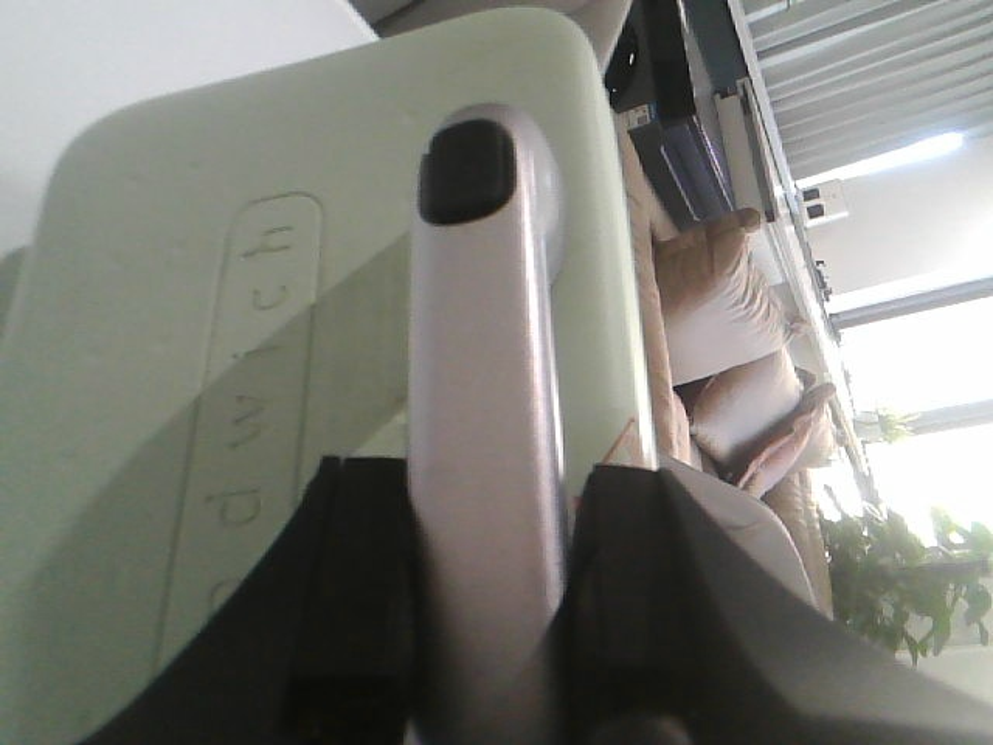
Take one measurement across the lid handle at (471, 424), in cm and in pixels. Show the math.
Physical span ≈ 2.0 cm
Edge pixels: (409, 427), (560, 422)
Apparent span = √((560 - 409)² + (427 - 422)²) = 151 px
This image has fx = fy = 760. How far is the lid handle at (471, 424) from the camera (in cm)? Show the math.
Distance from the camera = focal length × physical span / apparent span = 760 × 2.0 / 151 = 10.1 cm
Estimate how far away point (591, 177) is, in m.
0.150
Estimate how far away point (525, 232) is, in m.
0.105
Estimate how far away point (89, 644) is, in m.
0.144
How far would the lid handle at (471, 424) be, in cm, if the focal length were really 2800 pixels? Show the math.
Distance from the camera = focal length × physical span / apparent span = 2800 × 2.0 / 151 = 37.1 cm
